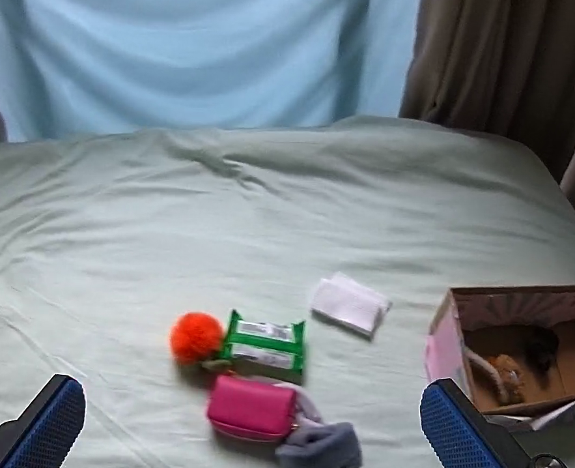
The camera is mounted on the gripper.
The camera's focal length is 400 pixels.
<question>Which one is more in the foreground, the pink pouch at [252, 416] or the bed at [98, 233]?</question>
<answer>the pink pouch</answer>
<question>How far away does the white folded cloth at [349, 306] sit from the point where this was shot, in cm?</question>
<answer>~55.1 centimeters</answer>
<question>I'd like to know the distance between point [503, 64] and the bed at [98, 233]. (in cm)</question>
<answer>~94.7 centimeters</answer>
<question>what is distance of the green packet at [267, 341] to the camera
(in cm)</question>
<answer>~48.7 centimeters</answer>
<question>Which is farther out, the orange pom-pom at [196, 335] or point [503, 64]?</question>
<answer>point [503, 64]</answer>
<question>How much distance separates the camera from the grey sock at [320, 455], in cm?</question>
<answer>~35.8 centimeters</answer>
